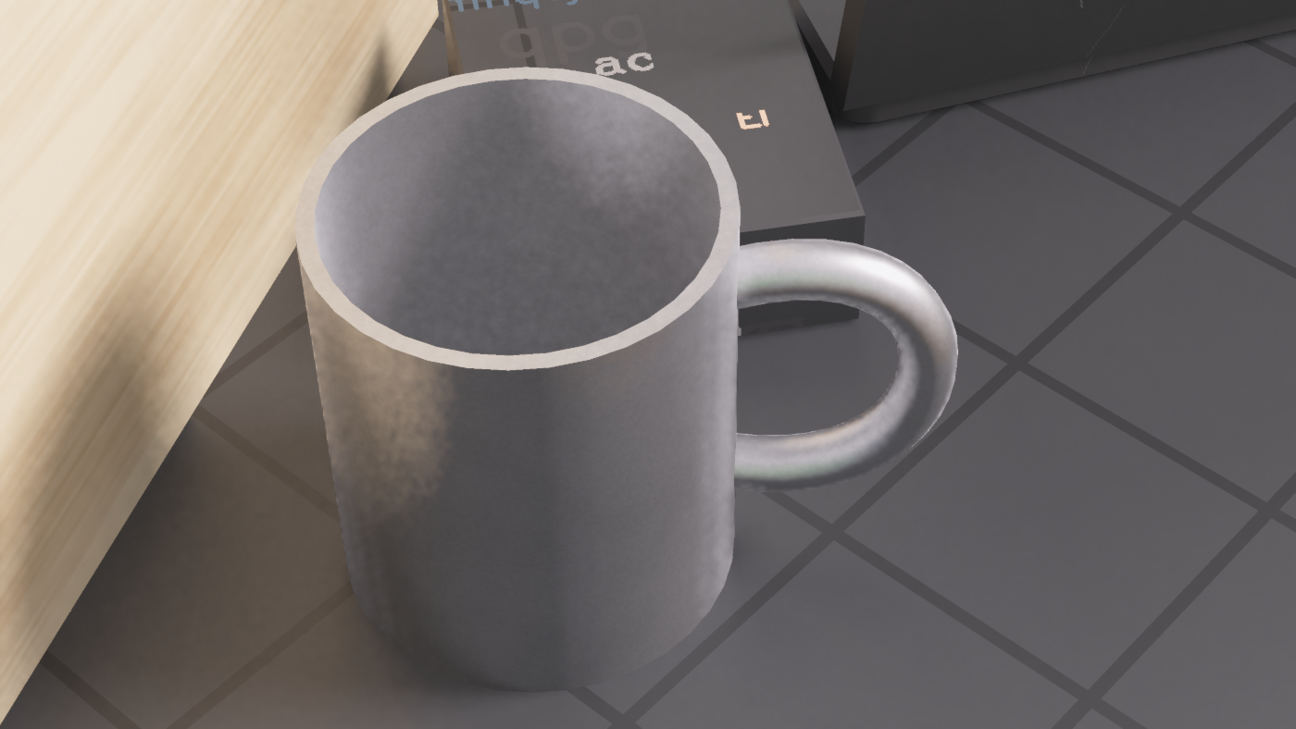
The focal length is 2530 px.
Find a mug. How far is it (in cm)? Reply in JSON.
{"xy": [577, 450], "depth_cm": 38.8}
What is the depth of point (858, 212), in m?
0.471
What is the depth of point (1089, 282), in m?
0.498
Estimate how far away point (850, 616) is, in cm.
44.1
